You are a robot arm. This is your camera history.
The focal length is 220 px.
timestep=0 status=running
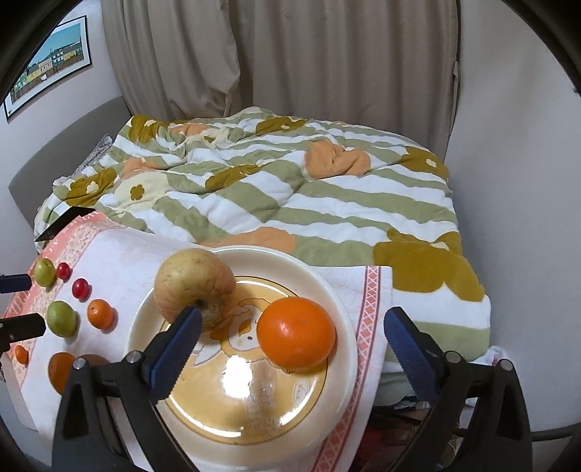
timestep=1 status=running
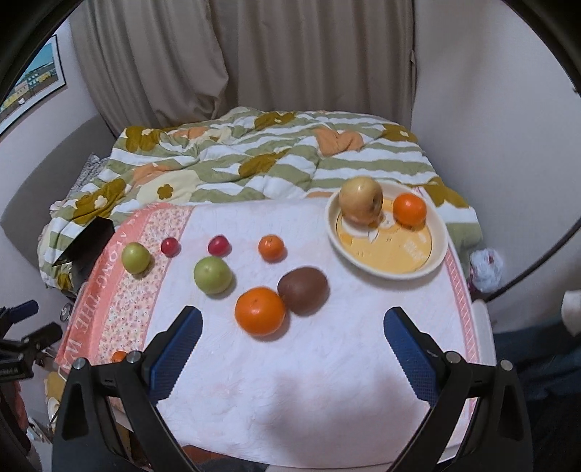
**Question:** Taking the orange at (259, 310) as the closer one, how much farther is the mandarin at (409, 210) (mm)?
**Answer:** 79 mm

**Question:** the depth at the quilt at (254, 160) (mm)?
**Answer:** 786 mm

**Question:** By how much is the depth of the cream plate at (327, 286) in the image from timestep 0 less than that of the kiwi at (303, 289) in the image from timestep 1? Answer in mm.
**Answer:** 74 mm

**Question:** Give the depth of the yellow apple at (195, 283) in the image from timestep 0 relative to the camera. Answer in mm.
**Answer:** 148 mm

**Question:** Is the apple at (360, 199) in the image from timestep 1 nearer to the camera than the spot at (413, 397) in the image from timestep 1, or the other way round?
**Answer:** the spot at (413, 397) in the image from timestep 1

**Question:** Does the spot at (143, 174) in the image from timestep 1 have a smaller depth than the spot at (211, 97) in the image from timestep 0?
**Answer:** yes

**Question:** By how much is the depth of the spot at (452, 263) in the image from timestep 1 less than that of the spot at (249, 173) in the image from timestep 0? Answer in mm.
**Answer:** 374 mm

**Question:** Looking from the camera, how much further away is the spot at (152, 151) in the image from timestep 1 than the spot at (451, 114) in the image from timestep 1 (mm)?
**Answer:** 195 mm

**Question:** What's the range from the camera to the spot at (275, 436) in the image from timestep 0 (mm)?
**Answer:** 126 mm

